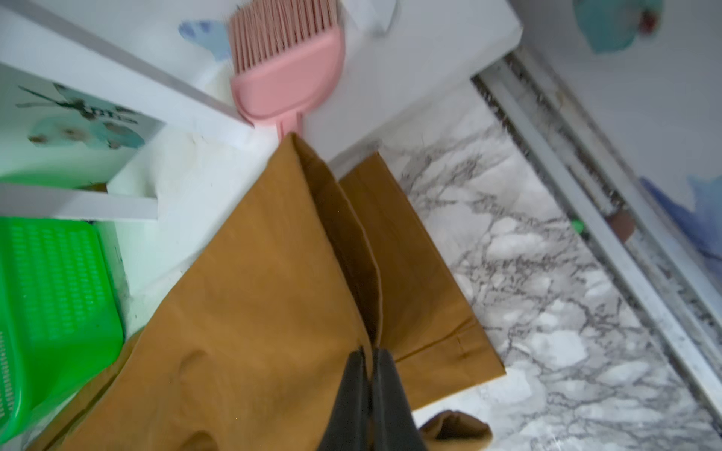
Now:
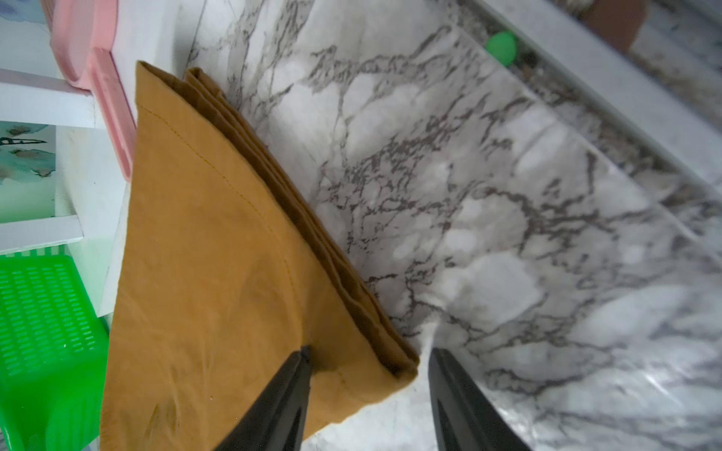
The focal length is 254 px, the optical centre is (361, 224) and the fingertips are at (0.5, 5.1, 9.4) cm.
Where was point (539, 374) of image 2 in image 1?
[577, 397]
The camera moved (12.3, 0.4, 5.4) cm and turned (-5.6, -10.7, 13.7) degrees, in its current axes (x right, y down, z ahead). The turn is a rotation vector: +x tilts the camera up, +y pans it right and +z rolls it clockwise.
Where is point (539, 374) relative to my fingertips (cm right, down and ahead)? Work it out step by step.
Match in image 1: (577, 397)
Lens distortion: small
Without the rotation = (577, 397) rotated by (5.6, 10.7, -13.7) degrees = (700, 327)
Shift in x = 700 − 539 = 161 px
Pixels from centre = 700 − 361 = 339 px
Depth = (focal length × move right − pixels from centre × move ahead) / shift = (254 × 12.3 − 339 × 5.4) / 161 = (3124.2 − 1830.6) / 161 = 1293.6 / 161 = 8.0 cm
Right of the camera ≈ 5.6 cm
Down from the camera ≈ 4.4 cm
Offset = (right, down, depth) − fingertips = (5.6, 4.4, 8.0) − (0.5, 5.1, 9.4) = (5.1, -0.7, -1.4) cm
Between the fingers? no
